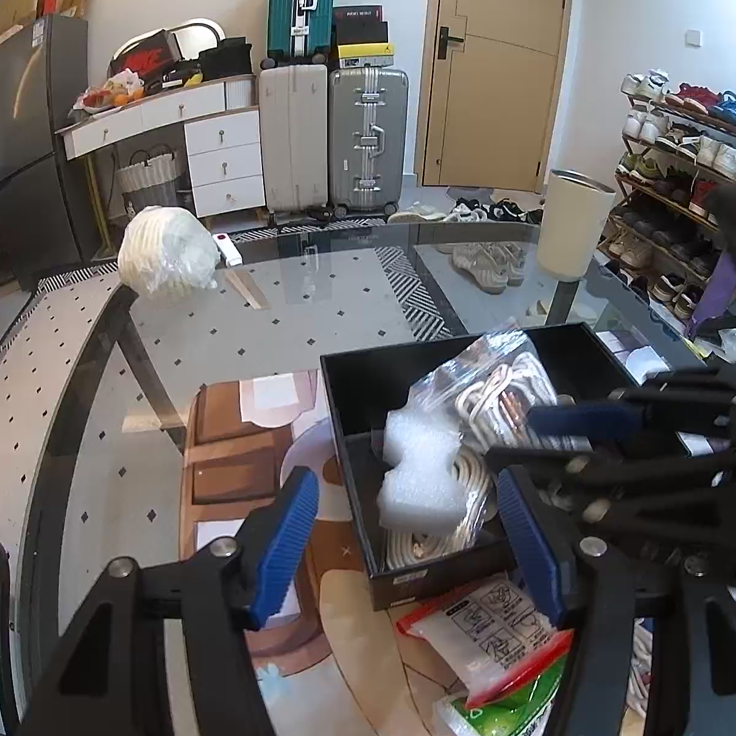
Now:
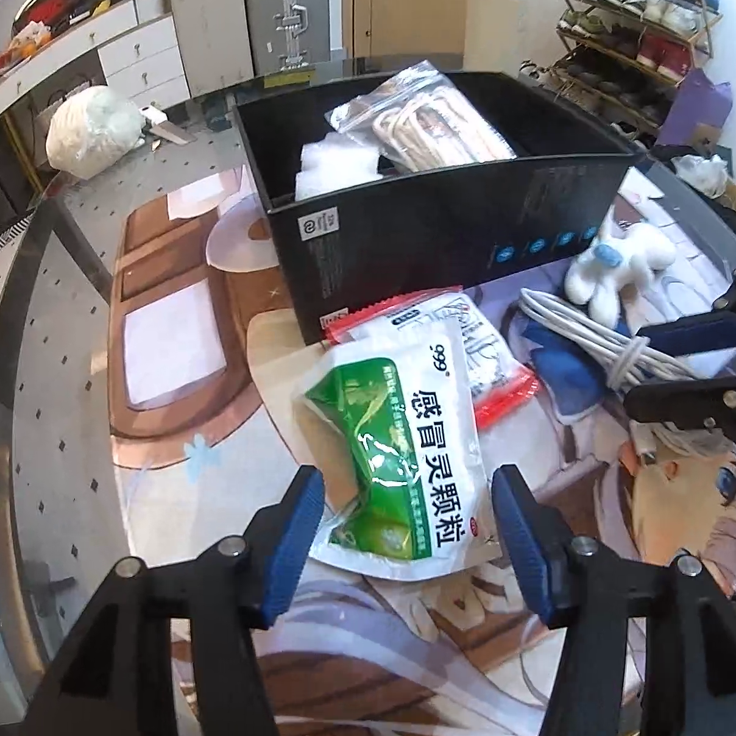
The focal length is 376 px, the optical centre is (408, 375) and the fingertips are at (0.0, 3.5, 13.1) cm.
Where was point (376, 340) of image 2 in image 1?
[442, 646]
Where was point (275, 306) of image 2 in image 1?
[347, 565]
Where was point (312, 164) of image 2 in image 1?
[398, 454]
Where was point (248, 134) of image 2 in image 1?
[332, 391]
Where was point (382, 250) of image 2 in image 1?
[452, 573]
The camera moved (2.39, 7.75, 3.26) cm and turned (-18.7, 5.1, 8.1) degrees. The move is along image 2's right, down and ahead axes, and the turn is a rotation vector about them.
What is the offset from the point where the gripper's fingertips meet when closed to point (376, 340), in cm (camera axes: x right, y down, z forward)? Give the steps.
Same point in image 1: (442, 646)
Lens distortion: too large to triangulate
Depth ≈ 13.0 cm
Right of the camera = (x − centre x) × depth / focal length = (376 − 408) × 13.0 / 376 = -1.1 cm
Down from the camera = (y − centre y) × depth / focal length = (340 − 375) × 13.0 / 376 = -1.2 cm
Offset = (right, down, depth) − fingertips = (-1.1, -1.2, 13.0) − (0.0, 3.5, 13.1) = (-1.1, -4.7, -0.1) cm
Is that point where the fingertips would close? no
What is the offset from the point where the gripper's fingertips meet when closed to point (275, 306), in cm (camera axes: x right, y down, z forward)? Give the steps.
Same point in image 1: (347, 565)
Lens distortion: too large to triangulate
Depth ≈ 17.0 cm
Right of the camera ≈ -6.4 cm
Down from the camera ≈ -3.3 cm
Offset = (right, down, depth) − fingertips = (-6.4, -3.3, 17.0) − (0.0, 3.5, 13.1) = (-6.4, -6.8, 3.9) cm
Is that point where the fingertips would close? no
